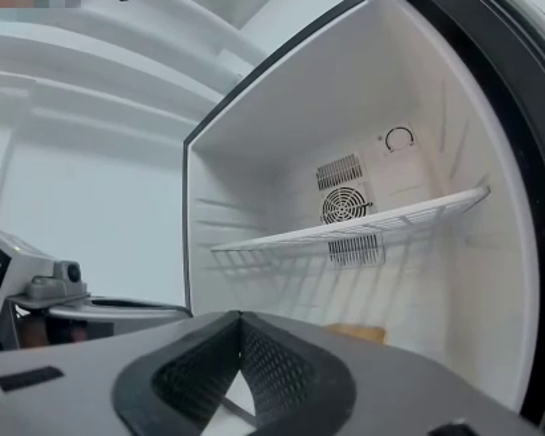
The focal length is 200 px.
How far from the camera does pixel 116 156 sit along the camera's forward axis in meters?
0.692

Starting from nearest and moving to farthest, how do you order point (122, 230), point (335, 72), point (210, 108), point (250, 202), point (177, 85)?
point (335, 72) → point (250, 202) → point (122, 230) → point (177, 85) → point (210, 108)

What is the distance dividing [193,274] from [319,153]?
33.5 centimetres

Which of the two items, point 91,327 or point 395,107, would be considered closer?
point 91,327

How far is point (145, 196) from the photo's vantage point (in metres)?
0.761

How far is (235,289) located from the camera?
0.359 meters

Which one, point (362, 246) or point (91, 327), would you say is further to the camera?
point (362, 246)

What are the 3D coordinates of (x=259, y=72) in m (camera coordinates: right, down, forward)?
(-0.012, -0.195, 0.235)

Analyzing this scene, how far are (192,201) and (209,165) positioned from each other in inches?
3.35

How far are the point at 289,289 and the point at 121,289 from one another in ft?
2.086

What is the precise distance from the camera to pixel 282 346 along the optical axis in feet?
0.237

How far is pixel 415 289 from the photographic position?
275 mm

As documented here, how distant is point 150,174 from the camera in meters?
0.798

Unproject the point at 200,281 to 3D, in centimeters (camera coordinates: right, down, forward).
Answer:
(-11.9, 10.6, 31.1)

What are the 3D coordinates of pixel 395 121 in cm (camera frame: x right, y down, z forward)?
(21.4, -16.3, 30.5)

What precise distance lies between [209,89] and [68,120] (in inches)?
29.63

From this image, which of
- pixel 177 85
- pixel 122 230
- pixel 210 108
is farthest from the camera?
pixel 210 108

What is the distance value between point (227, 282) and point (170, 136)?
2.950 ft

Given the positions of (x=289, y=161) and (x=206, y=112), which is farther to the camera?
(x=206, y=112)

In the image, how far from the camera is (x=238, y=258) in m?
0.379

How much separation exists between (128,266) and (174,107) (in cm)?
87.5

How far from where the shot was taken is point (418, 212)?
0.501ft

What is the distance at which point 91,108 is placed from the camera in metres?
0.622
